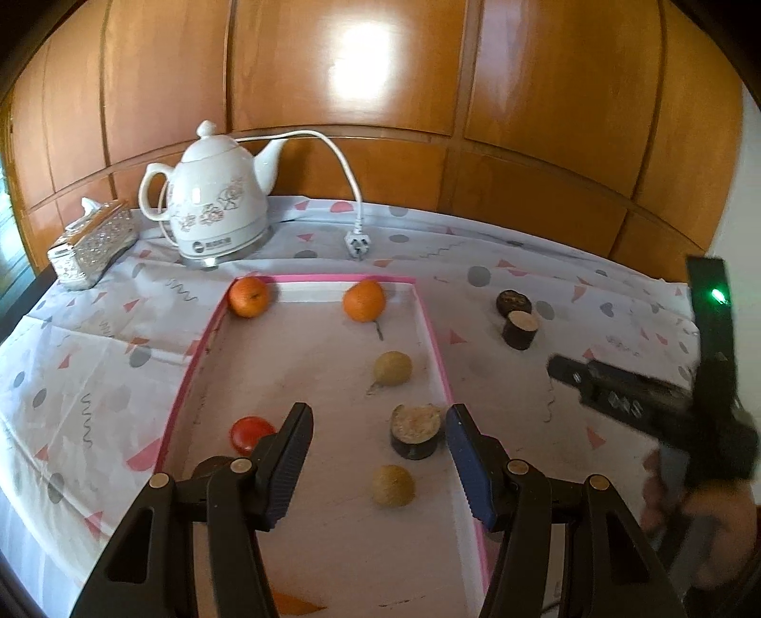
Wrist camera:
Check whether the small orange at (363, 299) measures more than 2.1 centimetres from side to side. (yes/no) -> Yes.
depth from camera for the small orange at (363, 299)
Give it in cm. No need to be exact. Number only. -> 26
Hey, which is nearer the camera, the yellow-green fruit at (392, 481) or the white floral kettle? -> yellow-green fruit
